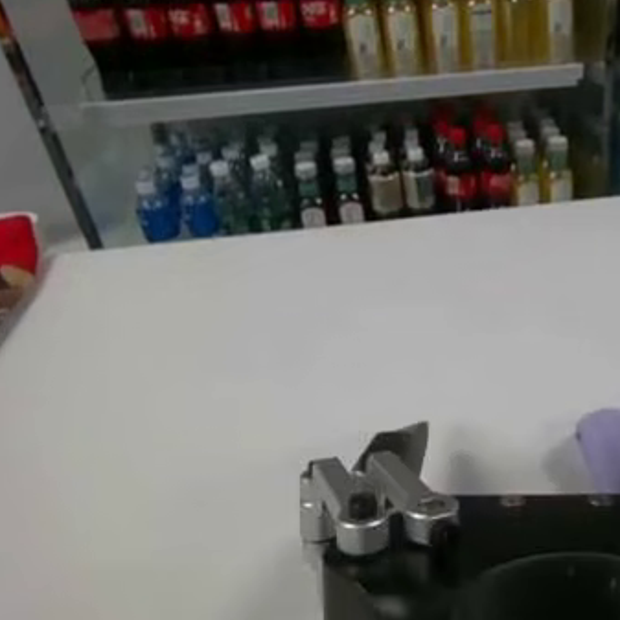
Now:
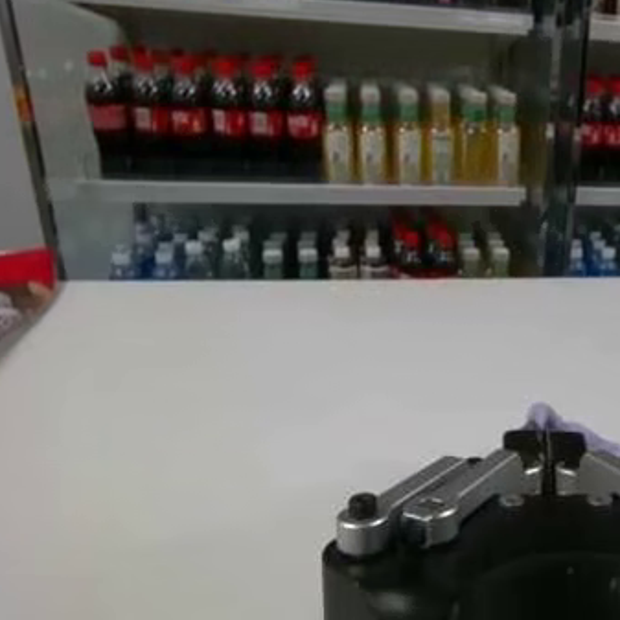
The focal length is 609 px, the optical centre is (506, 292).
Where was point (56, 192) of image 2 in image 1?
[59, 121]
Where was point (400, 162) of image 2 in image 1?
[436, 47]
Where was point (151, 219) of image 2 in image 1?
[171, 139]
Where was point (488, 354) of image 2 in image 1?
[615, 326]
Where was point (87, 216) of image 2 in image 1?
[100, 144]
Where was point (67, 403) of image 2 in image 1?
[53, 463]
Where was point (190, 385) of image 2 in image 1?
[217, 416]
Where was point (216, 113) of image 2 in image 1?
[218, 7]
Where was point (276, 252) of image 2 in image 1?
[309, 165]
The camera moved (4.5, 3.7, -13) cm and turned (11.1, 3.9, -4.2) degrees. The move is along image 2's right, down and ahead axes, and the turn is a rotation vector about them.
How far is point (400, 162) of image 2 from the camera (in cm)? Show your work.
Match in image 1: (436, 47)
Lens distortion: small
Without the rotation = (436, 47) rotated by (-11.1, -3.9, 4.2) degrees = (412, 168)
Shift in x = 412 - 400 = 12 px
Pixels from centre = 412 - 506 = -94 px
Depth = (focal length · move right - pixels from centre · move ahead) / shift = (609 · 4.5 - (-94) · (-13)) / 12 = (2740.5 - 1222) / 12 = 1518.5 / 12 = 126.5 cm
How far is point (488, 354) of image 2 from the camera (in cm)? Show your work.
Match in image 1: (615, 326)
Lens distortion: small
Without the rotation = (615, 326) rotated by (-11.1, -3.9, 4.2) degrees = (568, 453)
Shift in y = 453 - 354 = 99 px
Pixels from centre = 453 - 292 = 161 px
Depth = (focal length · move down - pixels from centre · move ahead) / shift = (609 · 3.7 - 161 · (-13)) / 99 = (2253.3 - (-2093)) / 99 = 4346.3 / 99 = 43.9 cm
